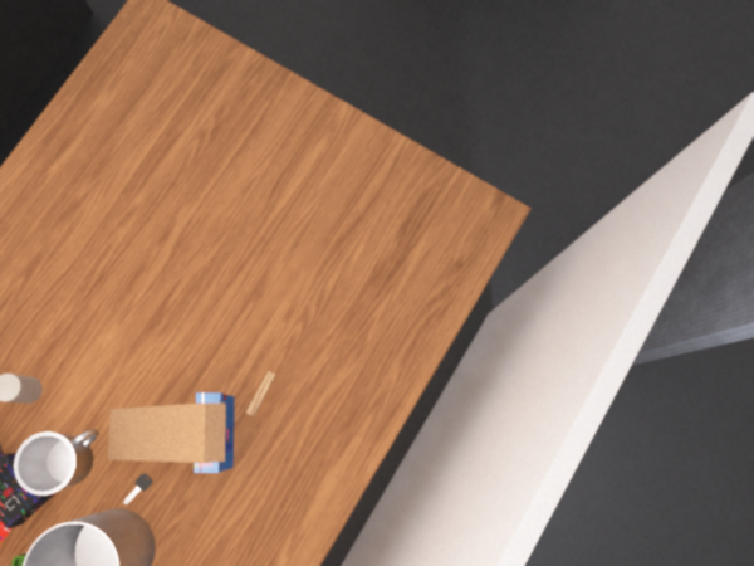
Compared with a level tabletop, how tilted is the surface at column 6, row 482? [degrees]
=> 0°
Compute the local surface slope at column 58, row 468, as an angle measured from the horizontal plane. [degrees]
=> 0°
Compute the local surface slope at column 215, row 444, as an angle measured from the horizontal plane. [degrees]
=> 49°
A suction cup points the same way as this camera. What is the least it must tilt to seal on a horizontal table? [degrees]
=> 13°
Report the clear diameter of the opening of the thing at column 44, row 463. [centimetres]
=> 7.8 cm
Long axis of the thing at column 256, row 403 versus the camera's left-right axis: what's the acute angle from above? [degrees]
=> 63°
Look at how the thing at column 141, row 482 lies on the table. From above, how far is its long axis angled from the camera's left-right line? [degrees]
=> 49°
